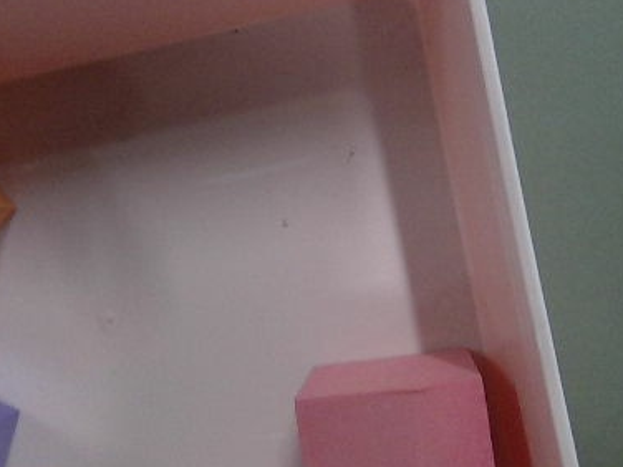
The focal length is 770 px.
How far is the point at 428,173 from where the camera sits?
0.314 m

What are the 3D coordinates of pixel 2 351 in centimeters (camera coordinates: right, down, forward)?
(-13.6, 5.2, 33.6)

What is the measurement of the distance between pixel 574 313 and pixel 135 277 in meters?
0.183

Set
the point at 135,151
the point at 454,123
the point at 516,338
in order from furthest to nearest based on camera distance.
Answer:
1. the point at 135,151
2. the point at 454,123
3. the point at 516,338

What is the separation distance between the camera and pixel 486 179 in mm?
243

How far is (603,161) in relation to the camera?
308 mm

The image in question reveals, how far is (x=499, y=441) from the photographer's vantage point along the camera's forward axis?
30.6 cm

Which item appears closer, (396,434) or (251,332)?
(396,434)

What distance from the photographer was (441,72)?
0.294 m

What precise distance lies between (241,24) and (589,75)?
14.4 cm

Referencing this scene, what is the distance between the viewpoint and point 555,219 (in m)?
0.310

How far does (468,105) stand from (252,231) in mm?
114

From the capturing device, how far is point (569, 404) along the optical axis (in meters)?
0.310

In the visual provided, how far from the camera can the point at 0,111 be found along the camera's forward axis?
335 millimetres

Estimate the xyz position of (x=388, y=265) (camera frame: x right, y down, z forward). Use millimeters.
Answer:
(32, 13, 316)

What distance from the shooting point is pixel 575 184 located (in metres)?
0.309

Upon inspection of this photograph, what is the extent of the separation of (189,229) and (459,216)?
0.371 feet

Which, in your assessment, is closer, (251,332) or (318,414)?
(318,414)

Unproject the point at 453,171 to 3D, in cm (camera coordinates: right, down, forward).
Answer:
(5.8, -2.5, 31.2)

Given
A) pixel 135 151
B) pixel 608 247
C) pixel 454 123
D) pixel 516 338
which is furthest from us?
pixel 135 151

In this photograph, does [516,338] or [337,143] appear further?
[337,143]

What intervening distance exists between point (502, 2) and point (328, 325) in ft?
0.494

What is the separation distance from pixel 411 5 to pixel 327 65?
0.042 metres
